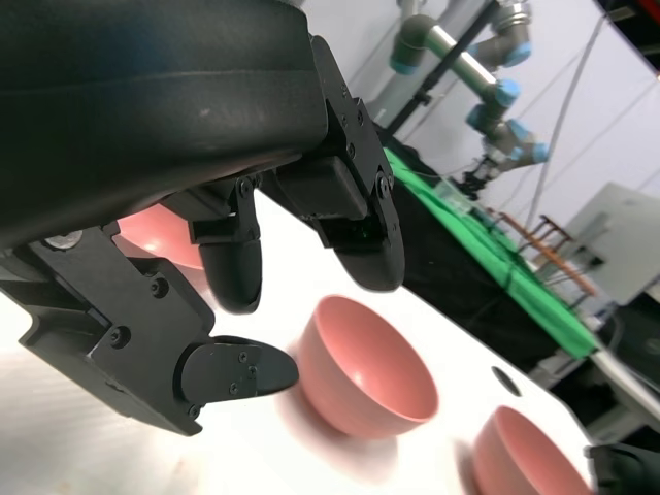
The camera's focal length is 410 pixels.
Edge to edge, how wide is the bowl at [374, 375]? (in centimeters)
Approx. 9.5 centimeters.

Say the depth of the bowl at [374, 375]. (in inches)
Approx. 13.3 inches.

